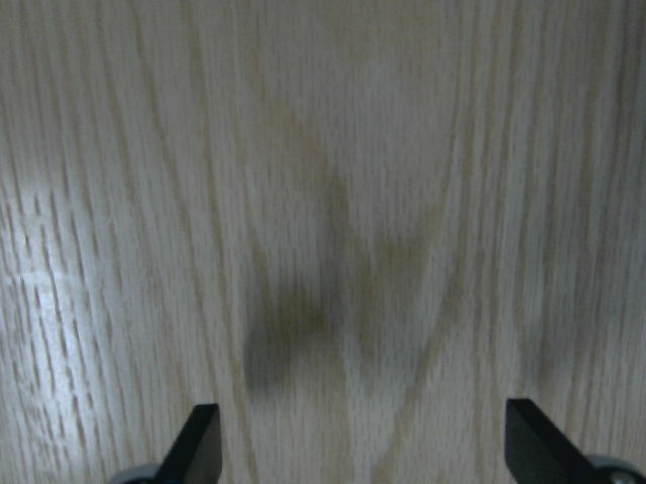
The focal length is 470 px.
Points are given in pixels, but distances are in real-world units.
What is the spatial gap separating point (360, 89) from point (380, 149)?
21 millimetres

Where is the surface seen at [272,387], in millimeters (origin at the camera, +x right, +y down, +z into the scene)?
(-20, 55, 178)

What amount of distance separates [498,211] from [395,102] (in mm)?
53

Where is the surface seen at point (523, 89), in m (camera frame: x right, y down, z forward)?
(0.067, -0.052, 0.159)

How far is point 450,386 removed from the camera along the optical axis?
18.2 centimetres

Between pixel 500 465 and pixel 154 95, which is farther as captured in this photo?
pixel 500 465

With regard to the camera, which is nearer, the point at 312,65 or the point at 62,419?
the point at 312,65

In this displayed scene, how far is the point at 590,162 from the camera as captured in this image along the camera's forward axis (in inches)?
6.53

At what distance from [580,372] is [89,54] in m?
0.21

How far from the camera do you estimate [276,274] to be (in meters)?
0.17

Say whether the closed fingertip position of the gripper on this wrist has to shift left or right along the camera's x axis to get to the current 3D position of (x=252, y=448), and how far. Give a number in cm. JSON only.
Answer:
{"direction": "left", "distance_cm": 4.0}

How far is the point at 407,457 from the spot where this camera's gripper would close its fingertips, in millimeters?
46

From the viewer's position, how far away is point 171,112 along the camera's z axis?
154 millimetres

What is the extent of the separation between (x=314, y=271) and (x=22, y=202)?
0.333ft

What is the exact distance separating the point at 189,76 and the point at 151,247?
0.06 meters

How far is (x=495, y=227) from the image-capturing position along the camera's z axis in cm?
16.9

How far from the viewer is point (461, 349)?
17.9cm

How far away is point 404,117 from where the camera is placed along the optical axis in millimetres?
159

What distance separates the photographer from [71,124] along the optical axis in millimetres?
153

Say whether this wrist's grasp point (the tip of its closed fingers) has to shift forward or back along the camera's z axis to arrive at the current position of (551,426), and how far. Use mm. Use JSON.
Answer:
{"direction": "back", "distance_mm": 34}

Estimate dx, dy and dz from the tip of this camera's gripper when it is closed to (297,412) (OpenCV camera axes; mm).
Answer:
(-23, 8, 21)

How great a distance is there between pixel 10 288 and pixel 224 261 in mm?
75

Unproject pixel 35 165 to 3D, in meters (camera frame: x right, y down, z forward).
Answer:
(-0.096, -0.025, 0.155)

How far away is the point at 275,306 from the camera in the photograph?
171 millimetres
